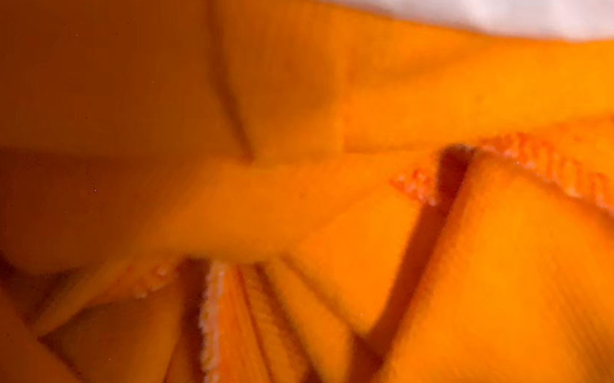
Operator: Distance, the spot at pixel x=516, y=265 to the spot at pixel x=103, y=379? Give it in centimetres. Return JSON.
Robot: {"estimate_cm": 6.2}
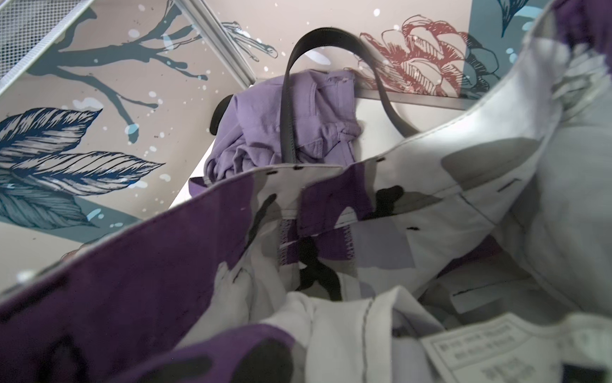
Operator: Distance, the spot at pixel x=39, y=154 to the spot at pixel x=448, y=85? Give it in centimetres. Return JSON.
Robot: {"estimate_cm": 74.4}
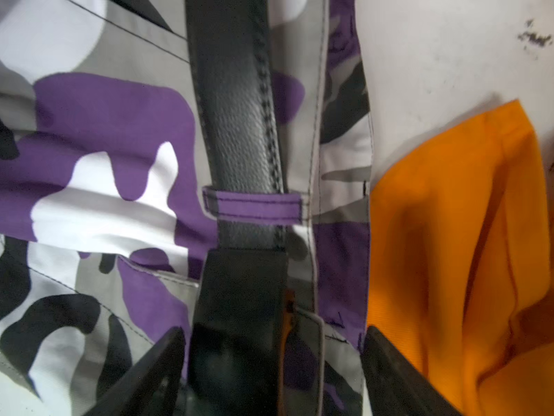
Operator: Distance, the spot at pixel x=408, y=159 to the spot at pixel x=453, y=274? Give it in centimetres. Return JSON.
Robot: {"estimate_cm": 8.2}
